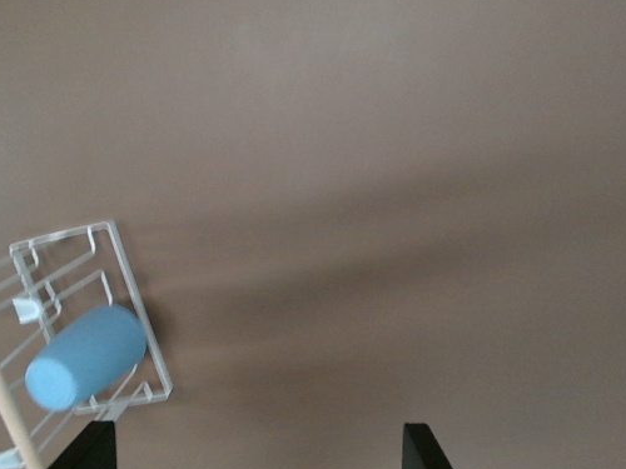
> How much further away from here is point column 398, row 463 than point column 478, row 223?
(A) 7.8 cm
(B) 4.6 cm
A
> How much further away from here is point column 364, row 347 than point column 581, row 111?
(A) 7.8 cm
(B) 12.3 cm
A
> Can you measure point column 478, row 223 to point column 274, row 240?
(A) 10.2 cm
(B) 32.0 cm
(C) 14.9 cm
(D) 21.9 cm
D
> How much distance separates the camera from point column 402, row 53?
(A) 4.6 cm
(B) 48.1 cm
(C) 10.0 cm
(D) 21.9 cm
B
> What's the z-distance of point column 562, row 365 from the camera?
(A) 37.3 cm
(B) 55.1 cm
B
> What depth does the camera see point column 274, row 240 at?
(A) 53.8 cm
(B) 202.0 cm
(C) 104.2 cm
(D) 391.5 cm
A
